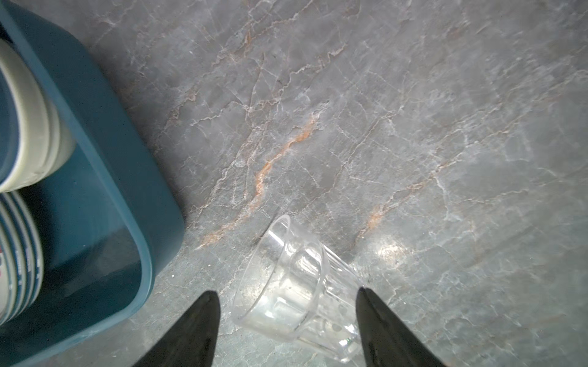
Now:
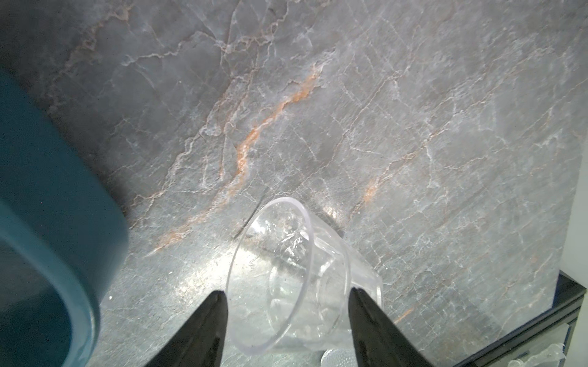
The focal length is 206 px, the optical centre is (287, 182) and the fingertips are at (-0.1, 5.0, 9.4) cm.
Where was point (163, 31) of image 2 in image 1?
[212, 104]
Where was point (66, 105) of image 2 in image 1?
[162, 149]
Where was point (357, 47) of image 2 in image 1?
[348, 97]
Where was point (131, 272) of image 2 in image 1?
[186, 260]
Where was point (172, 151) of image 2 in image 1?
[214, 177]
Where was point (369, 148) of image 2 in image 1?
[369, 177]
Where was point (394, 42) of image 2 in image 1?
[384, 88]
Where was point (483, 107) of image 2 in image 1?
[507, 137]
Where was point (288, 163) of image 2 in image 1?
[294, 188]
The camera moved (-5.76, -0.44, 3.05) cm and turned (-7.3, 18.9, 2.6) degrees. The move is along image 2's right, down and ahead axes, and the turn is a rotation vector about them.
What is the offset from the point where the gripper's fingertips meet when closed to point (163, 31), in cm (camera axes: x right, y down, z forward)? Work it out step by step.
Match in image 1: (212, 104)
Lens distortion: small
With the camera's turn undone = (212, 104) rotated by (7.3, -18.9, -2.6) degrees = (106, 57)
Parallax in x = 106 − 163 = -57 px
Pixels from centre = 106 − 287 = -181 px
Depth = (focal length × move right − pixels from centre × move ahead) / parallax = (206 × (-5.76) − (-181) × 3.05) / (-57) = (-1186.56 − (-552.05)) / (-57) = -634.51 / (-57) = 11.1 cm
Right of the camera ≈ -6.6 cm
Down from the camera ≈ -7.6 cm
Offset = (right, down, depth) − fingertips = (-6.6, -7.6, 11.1) − (-0.1, 5.0, 9.4) = (-6.5, -12.6, 1.7) cm
If I closed now, would that point be between the fingertips? no
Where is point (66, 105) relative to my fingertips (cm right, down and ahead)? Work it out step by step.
Match in image 1: (162, 149)
Lens distortion: small
With the camera's turn undone = (162, 149) rotated by (7.3, -18.9, -2.6) degrees = (30, 115)
Parallax in x = 30 − 66 = -36 px
Pixels from centre = 30 − 287 = -257 px
Depth = (focal length × move right − pixels from centre × move ahead) / parallax = (206 × (-5.76) − (-257) × 3.05) / (-36) = (-1186.56 − (-783.85)) / (-36) = -402.71 / (-36) = 11.2 cm
Right of the camera ≈ -12.0 cm
Down from the camera ≈ -4.0 cm
Offset = (right, down, depth) − fingertips = (-12.0, -4.0, 11.2) − (-0.1, 5.0, 9.4) = (-11.9, -9.0, 1.8) cm
If I closed now, would that point be between the fingertips? no
